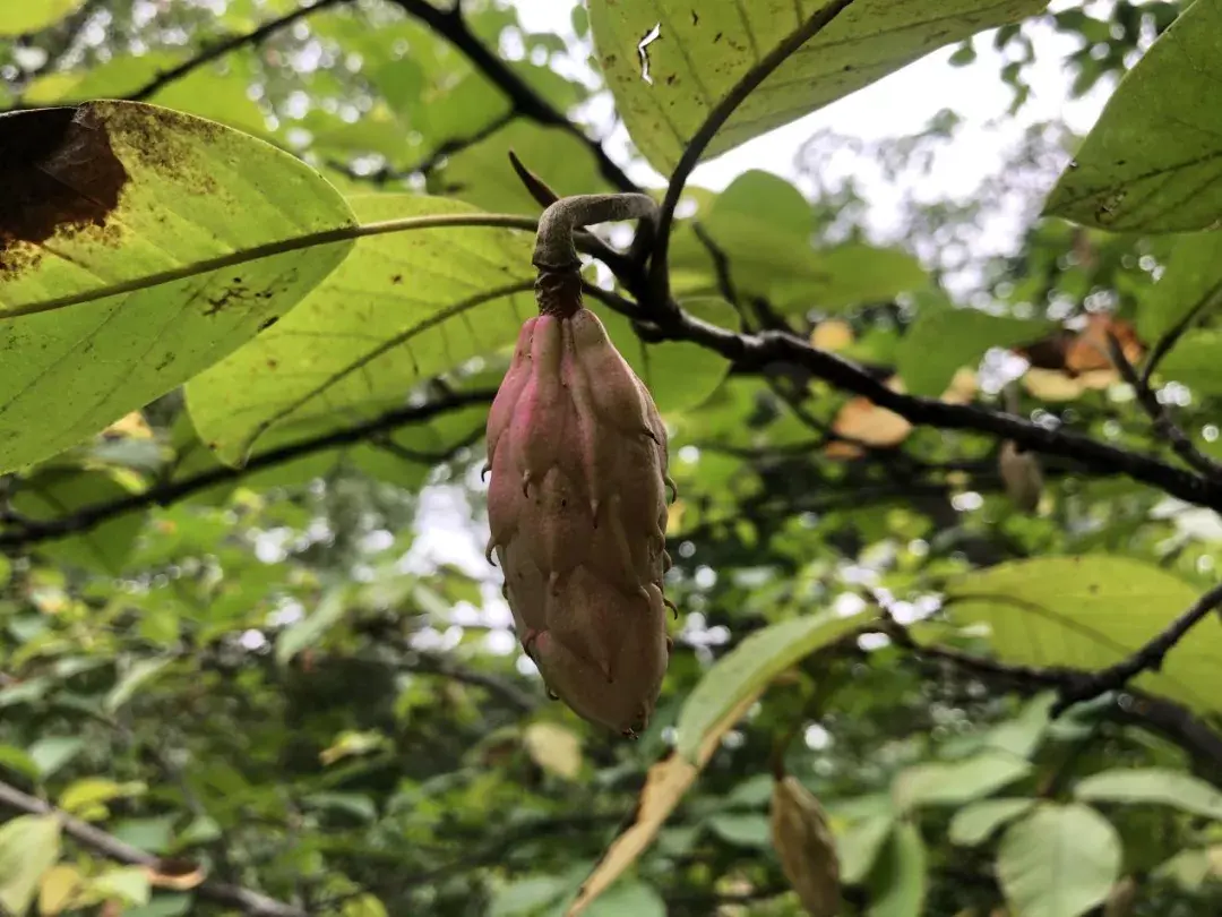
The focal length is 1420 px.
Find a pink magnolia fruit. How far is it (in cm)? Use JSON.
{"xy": [583, 514], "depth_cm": 26.3}
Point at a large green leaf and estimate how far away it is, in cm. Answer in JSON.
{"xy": [372, 326], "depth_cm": 33.6}
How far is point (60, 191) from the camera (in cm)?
26.9
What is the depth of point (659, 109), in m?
0.294
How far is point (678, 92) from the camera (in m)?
0.290
